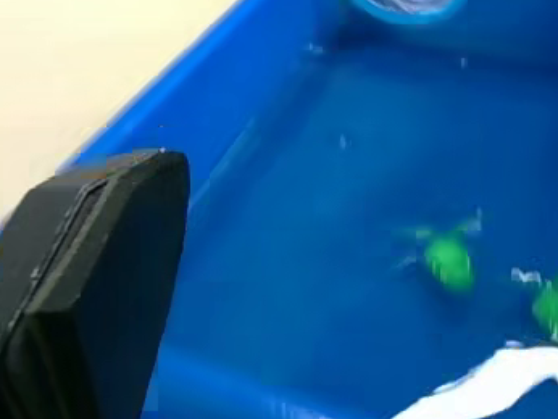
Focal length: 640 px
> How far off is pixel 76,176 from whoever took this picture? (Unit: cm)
approximately 7.8 cm
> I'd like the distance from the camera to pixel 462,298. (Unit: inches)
approximately 8.8 in
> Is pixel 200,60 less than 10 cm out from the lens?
no
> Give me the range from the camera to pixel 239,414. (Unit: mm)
approximately 150 mm
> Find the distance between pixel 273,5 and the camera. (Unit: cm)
approximately 29.3 cm
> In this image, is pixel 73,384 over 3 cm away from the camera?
yes
